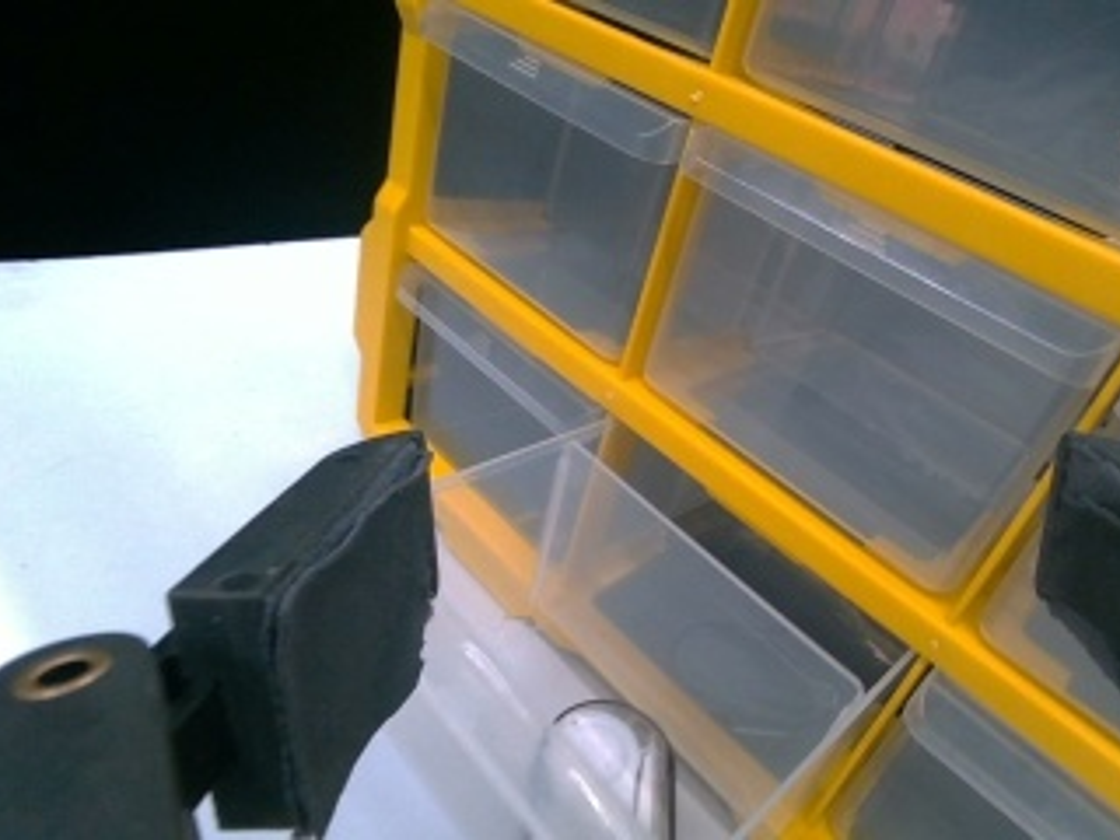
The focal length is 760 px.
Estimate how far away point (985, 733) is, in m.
0.188
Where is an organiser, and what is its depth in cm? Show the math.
Pixel: (890, 372)
Opposite edges: (678, 281), (1039, 467)
Span in the image = √((1039 - 678)² + (467 - 281)²) = 406 px
Physical span ≈ 10.9 cm
Distance = focal length · physical span / span in the image = 760 · 10.9 / 406 = 20.4 cm
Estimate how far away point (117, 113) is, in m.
0.594
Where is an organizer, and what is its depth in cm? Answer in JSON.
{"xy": [554, 159], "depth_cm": 24.6}
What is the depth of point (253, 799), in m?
0.066
